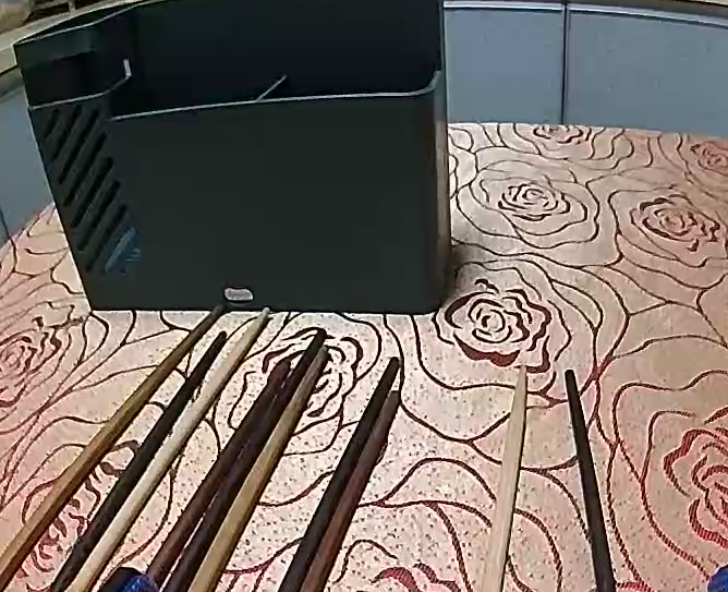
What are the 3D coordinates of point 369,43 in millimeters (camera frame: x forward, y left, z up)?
(310, -1, 123)

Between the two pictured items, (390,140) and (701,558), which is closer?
(701,558)

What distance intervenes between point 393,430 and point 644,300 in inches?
6.24

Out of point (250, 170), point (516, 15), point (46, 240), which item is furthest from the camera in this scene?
point (516, 15)

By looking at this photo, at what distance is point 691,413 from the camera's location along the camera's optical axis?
25.8 centimetres

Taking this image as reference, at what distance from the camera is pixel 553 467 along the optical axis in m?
0.243

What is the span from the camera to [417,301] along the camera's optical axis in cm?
33.5

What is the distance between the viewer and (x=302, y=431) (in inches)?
10.80

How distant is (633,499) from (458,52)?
100.3 centimetres

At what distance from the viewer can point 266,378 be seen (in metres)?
0.307

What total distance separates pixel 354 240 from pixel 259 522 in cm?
14.4

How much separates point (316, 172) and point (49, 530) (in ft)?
0.634

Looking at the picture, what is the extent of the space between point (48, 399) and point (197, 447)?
9.9 centimetres

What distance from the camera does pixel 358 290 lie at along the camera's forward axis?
13.32 inches

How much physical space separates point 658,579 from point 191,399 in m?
0.212

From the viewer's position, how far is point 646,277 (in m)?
0.352

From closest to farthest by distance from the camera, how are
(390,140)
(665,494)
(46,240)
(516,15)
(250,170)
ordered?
(665,494) < (390,140) < (250,170) < (46,240) < (516,15)

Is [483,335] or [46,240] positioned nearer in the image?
[483,335]

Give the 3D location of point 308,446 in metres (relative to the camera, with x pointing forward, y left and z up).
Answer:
(0.267, 0.023, -0.060)

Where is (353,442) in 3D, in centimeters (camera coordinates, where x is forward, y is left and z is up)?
(26.3, 0.4, -5.8)

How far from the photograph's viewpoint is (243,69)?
328 millimetres

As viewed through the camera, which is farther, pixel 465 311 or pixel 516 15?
pixel 516 15

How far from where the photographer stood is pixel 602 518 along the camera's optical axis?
21.4 cm
